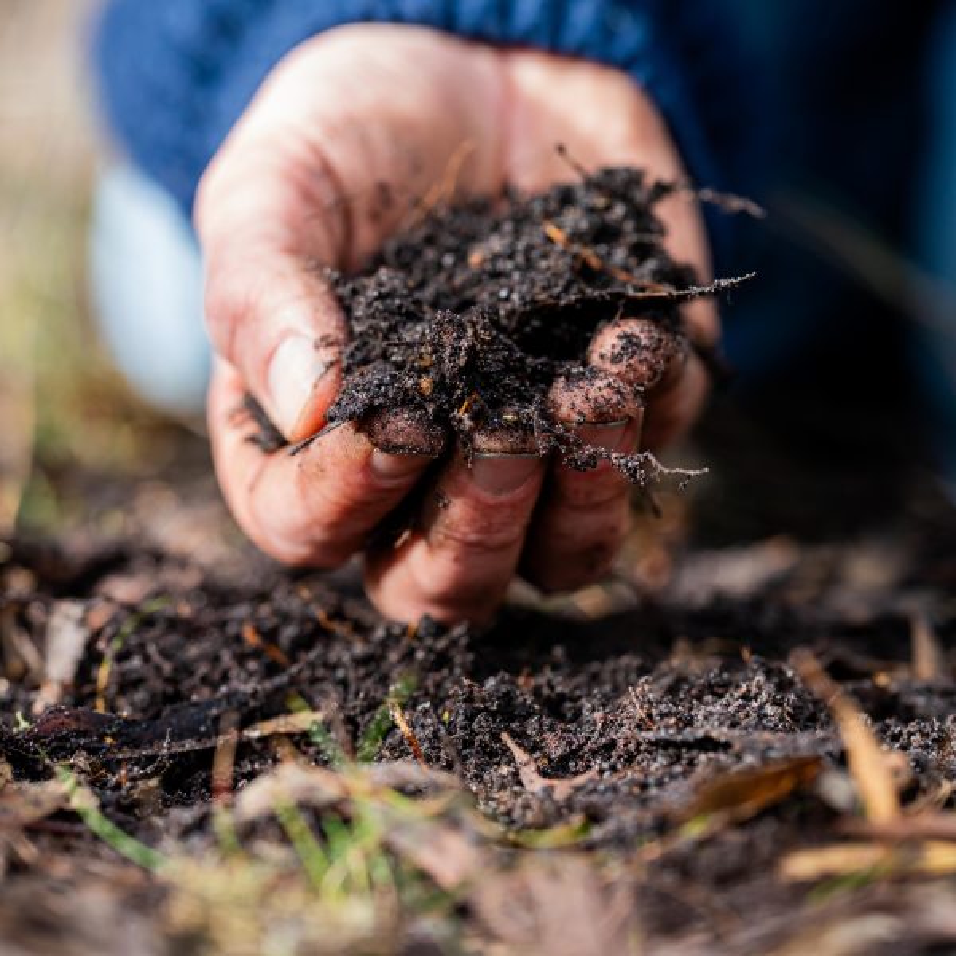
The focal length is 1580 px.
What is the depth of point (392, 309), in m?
0.250
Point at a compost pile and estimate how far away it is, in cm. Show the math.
Location: (509, 314)
Edge pixels: (266, 442), (690, 196)
Apparent span = √((690 − 266)² + (442 − 196)²) = 490 px
Actual span ≈ 8.0 cm
Distance from the camera = focal length × actual span ÷ apparent span = 1580 × 8.0 ÷ 490 = 25.8 cm
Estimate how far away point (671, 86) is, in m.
0.360
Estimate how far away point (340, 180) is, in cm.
29.1
